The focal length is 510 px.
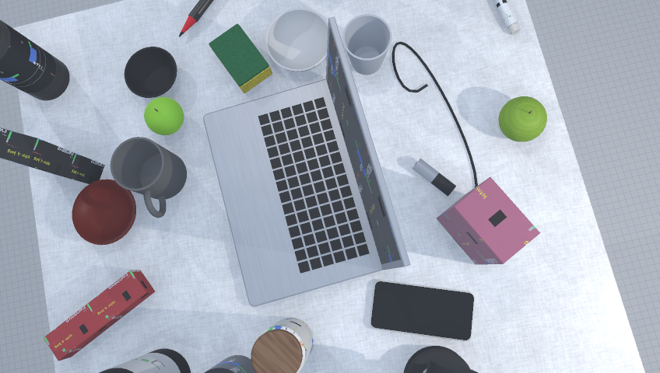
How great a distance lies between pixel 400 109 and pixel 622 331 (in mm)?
472

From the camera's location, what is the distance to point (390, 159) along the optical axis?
2.690 ft

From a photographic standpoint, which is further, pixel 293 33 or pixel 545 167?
pixel 293 33

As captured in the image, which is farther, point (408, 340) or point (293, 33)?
point (293, 33)

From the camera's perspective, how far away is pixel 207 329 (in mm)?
796

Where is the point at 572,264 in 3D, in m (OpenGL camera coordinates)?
(0.369, -0.119, -0.777)

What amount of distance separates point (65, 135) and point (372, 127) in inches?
20.31

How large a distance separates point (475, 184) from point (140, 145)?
1.716 ft

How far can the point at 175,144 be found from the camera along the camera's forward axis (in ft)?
2.78

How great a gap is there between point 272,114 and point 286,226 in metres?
0.18

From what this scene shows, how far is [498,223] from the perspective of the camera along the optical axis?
638 mm

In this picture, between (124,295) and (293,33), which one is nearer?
(124,295)

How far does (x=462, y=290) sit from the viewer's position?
2.563ft

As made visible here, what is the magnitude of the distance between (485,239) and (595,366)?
0.30 m

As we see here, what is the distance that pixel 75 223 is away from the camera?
0.81m

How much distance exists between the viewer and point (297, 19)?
854 millimetres

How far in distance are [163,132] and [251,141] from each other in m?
0.14

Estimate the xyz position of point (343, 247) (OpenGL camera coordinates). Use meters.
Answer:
(0.021, -0.095, -0.791)

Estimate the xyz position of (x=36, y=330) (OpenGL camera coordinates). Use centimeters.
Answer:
(-85.5, -42.0, -148.6)

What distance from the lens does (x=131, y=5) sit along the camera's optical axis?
2.924 feet

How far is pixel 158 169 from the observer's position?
2.748 ft
